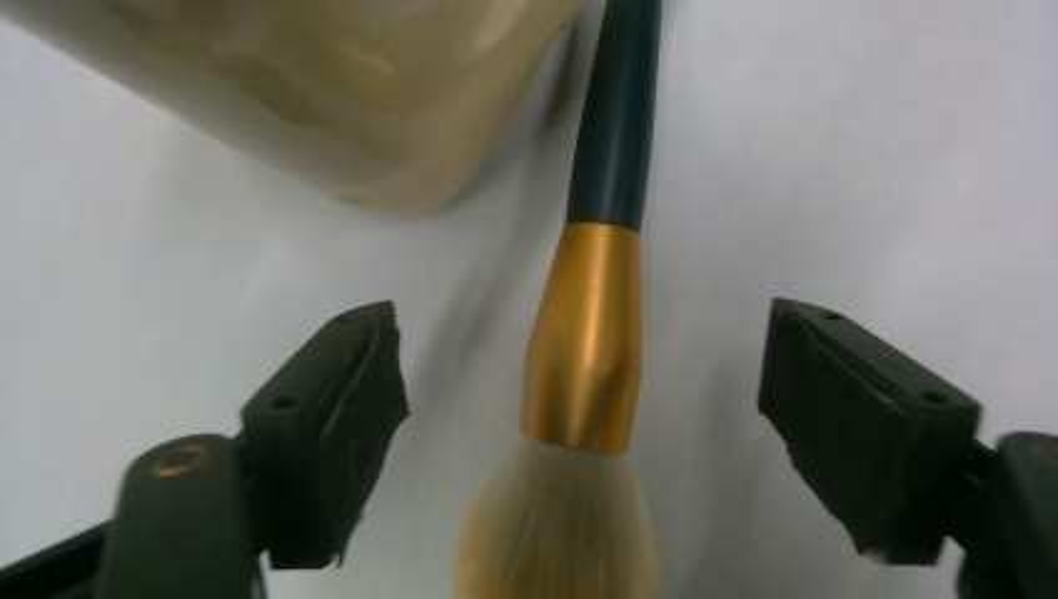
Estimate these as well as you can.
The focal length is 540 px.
estimated 3D distance, the fluffy brush at 557,542 to the gold ferrule at 582,360 - 3.3 centimetres
the gold ferrule - width - 2.2 centimetres
the gold ferrule size along longest axis - 4.5 centimetres
